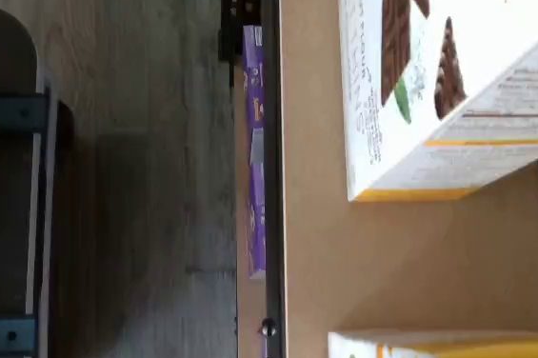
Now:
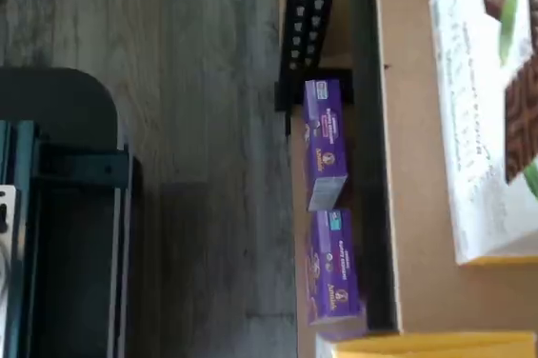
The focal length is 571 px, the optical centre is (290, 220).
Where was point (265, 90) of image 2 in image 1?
[208, 38]
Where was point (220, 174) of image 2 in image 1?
[160, 125]
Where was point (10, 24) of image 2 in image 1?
out of view
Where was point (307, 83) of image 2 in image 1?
[245, 28]
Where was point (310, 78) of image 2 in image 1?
[248, 23]
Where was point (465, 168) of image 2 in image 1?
[353, 95]
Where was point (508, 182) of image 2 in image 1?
[383, 103]
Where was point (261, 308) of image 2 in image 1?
[202, 263]
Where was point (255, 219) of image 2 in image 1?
[197, 173]
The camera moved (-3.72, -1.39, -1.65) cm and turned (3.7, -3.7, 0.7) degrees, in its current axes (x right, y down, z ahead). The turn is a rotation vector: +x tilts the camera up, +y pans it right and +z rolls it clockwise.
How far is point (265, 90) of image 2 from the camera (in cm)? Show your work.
Same point in image 1: (208, 38)
Lens distortion: small
Without the rotation = (208, 38) rotated by (-3.7, 3.7, -0.7) degrees = (245, 80)
Disparity in x = 245 - 265 = -20 px
Pixels from centre = 245 - 290 = -45 px
Depth = (focal length × move right - pixels from centre × move ahead) / disparity = (571 × (-3.72) - (-45) × (-1.65)) / (-20) = (-2124.12 - 74.25) / (-20) = -2198.37 / (-20) = 109.9 cm
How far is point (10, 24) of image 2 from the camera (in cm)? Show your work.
Same point in image 1: out of view, so can't triangulate
Estimated depth ≈ 110.0 cm
